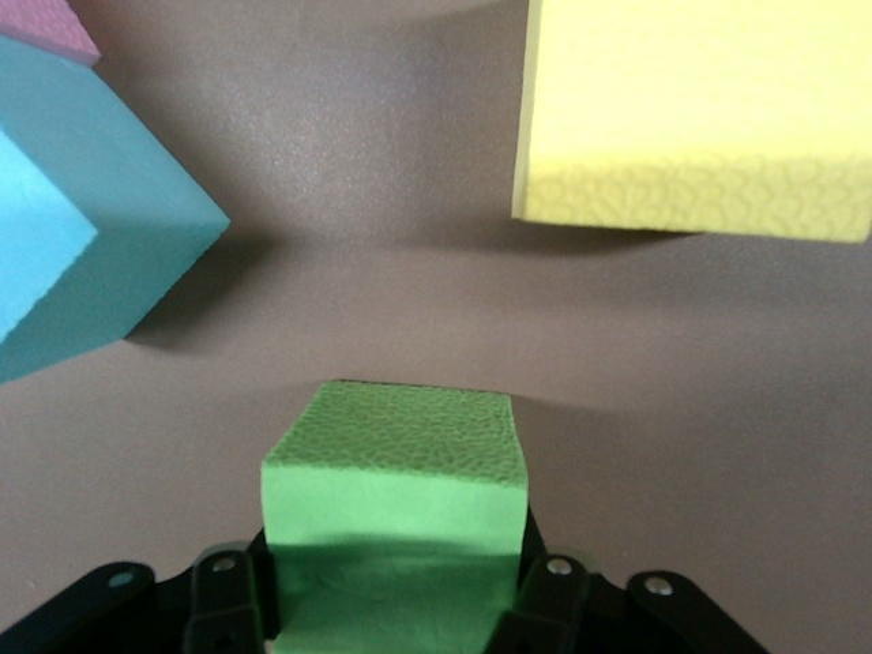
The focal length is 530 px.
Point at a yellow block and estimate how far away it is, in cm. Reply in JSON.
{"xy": [676, 115], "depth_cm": 8.7}
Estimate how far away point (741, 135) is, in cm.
8.7
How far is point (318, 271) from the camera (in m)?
0.166
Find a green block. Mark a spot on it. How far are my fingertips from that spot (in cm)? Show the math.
Where the fingertips would meet: pixel (407, 532), depth ≈ 16.4 cm
Green block: pixel (395, 484), depth ≈ 11.5 cm
Forward = object depth - fingertip depth = 11.5 - 16.4 = -4.9 cm
Right of the fingertips ≈ 0.1 cm
Down from the fingertips ≈ -2.9 cm
Distance = sqrt(forward^2 + right^2 + down^2) = sqrt((-4.9)^2 + 0.1^2 + (-2.9)^2) = 5.7 cm
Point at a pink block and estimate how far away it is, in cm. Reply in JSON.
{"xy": [44, 23], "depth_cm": 14.0}
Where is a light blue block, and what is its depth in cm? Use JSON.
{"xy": [106, 221], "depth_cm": 11.4}
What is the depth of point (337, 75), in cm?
15.1
